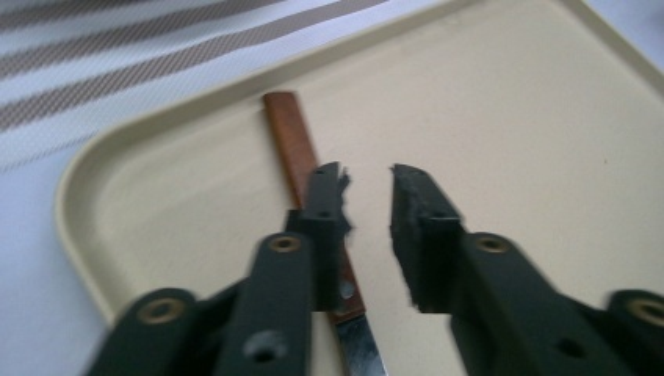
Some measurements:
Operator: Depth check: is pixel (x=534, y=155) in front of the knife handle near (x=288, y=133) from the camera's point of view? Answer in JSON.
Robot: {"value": false}
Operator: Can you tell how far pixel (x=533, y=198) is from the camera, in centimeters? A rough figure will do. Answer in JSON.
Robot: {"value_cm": 18}
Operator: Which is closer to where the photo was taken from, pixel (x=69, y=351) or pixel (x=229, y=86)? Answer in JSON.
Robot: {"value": "pixel (x=69, y=351)"}
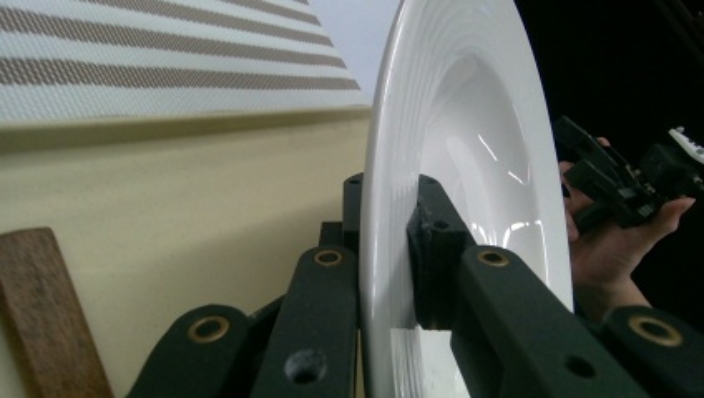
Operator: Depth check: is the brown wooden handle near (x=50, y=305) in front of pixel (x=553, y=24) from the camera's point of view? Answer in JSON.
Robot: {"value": true}
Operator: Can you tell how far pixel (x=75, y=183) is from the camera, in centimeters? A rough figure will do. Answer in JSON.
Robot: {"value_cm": 12}
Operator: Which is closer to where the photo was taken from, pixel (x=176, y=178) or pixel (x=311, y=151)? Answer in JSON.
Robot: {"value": "pixel (x=176, y=178)"}
